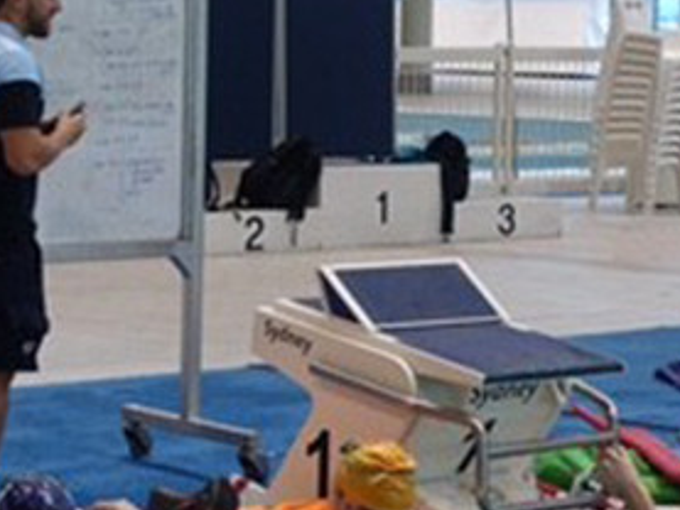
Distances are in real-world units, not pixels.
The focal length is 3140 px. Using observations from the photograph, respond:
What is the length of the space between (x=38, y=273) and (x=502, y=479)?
4.49 ft

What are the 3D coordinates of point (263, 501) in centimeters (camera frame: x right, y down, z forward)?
(-20, 65, 823)

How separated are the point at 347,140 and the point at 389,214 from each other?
51 centimetres

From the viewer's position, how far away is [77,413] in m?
10.3

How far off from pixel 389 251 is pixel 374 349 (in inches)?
364

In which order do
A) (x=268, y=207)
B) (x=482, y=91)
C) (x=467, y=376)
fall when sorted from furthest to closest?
(x=482, y=91) > (x=268, y=207) > (x=467, y=376)

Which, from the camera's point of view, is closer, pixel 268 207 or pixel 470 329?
pixel 470 329

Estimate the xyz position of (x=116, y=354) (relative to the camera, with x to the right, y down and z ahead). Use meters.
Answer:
(-0.85, 0.38, 12.00)

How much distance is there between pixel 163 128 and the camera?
950cm

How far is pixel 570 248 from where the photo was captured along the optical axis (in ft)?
55.7

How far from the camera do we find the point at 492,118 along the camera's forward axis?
21335 millimetres

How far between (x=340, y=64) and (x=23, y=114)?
9.33 metres

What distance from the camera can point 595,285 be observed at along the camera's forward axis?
14951 mm

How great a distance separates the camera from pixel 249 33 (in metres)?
16.5

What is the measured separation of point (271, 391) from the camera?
10954 millimetres

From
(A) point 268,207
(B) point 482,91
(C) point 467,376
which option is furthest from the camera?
(B) point 482,91

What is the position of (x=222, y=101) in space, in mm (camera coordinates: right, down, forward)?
(-617, -804, 16475)

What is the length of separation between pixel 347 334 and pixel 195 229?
1.97 metres

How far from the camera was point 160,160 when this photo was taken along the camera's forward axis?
9.51 meters

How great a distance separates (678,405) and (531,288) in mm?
4133

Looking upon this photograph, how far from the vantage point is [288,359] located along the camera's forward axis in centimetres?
794

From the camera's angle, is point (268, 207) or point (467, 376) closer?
point (467, 376)
